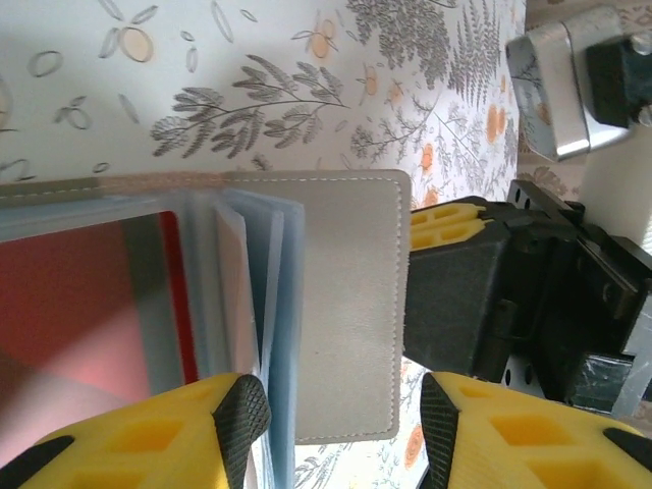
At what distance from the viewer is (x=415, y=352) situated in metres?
0.144

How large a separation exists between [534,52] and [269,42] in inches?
3.77

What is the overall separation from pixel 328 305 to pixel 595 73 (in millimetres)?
102

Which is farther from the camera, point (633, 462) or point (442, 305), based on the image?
point (442, 305)

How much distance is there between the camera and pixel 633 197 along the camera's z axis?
125 millimetres

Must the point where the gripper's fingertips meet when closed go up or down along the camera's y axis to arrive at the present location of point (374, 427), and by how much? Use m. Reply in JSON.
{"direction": "down", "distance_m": 0.031}

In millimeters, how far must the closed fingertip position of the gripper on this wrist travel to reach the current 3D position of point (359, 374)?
42

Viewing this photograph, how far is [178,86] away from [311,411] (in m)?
0.116

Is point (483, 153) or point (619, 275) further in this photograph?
point (483, 153)

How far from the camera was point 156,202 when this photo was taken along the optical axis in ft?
0.407

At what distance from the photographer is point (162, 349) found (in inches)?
5.22

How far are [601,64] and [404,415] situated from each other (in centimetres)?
28.3

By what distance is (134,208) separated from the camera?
4.67 inches

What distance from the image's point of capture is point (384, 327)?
0.430ft

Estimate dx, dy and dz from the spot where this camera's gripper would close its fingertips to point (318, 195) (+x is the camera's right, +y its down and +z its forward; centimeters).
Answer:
(-0.5, -4.9, 2.2)

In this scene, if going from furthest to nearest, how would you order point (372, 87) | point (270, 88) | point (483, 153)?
point (483, 153) → point (372, 87) → point (270, 88)

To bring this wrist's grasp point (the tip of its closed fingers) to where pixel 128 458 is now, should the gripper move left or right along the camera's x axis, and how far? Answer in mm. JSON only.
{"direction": "left", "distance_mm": 31}

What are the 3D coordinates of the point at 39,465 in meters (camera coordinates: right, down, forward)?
(-0.041, 0.031, 0.056)

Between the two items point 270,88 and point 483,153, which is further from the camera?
point 483,153

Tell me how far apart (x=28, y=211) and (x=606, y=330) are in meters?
0.159

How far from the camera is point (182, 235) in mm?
133

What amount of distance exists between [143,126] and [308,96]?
81mm

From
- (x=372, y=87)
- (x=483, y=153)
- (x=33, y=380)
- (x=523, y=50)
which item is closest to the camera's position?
(x=33, y=380)

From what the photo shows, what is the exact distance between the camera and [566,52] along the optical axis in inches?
4.42

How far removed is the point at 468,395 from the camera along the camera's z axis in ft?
0.250

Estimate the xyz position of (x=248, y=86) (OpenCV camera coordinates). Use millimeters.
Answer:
(-31, -60, 150)

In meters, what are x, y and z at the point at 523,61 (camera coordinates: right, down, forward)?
(0.062, -0.059, 0.127)
